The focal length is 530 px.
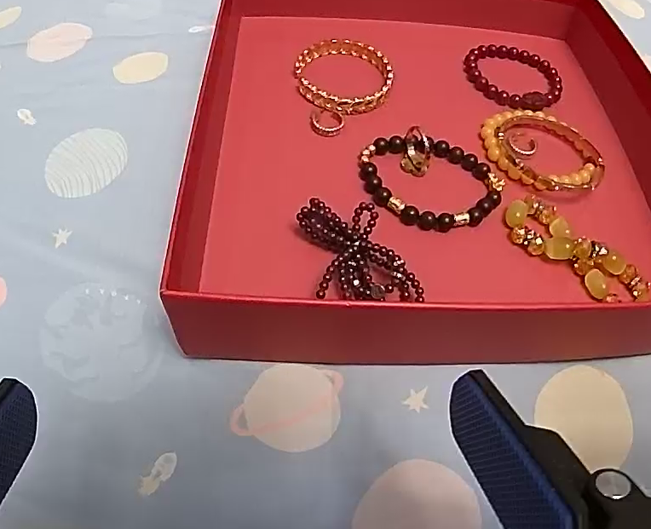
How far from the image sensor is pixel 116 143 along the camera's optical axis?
256mm

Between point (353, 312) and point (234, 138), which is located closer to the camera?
point (353, 312)

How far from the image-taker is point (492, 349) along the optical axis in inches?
7.52

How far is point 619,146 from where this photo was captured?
27.5 centimetres

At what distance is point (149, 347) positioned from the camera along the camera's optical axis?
199 mm

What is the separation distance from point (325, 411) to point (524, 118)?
0.633ft

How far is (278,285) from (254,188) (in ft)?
0.174

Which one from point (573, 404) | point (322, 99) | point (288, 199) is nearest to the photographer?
point (573, 404)

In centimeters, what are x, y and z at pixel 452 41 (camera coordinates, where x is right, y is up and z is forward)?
(8.8, 14.4, 31.7)

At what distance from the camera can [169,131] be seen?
26.2 centimetres

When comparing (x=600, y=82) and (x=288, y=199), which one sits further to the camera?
(x=600, y=82)

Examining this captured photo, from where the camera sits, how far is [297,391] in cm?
19.4

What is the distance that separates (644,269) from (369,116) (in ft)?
0.549

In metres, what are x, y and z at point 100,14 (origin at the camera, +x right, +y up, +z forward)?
(-0.159, 0.182, 0.324)

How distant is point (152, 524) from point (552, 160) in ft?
0.844

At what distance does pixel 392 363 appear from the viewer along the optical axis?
198mm

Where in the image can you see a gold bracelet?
(342, 74)

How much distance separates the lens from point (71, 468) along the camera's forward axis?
170 mm
